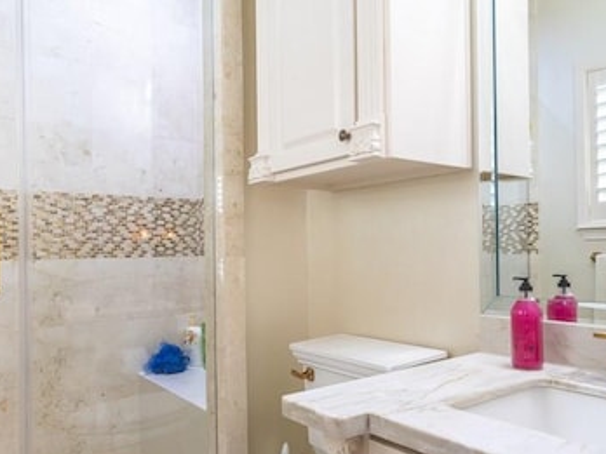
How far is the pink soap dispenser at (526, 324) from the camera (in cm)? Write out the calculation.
Endpoints: (525, 277), (528, 371)
Actual span ~ 21.4 cm
Span in the image = sqrt((528 - 525)**2 + (371 - 277)**2) = 94 px
Focal length ~ 490 px
Distance from the camera = focal length * actual span / span in the image = 490 * 21.4 / 94 = 111.6 cm
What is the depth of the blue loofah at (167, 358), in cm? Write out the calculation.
Endpoints: (145, 362), (189, 362)
Actual span ~ 19.3 cm
Span in the image = 189 - 145 = 44 px
Distance from the camera = focal length * actual span / span in the image = 490 * 19.3 / 44 = 214.9 cm
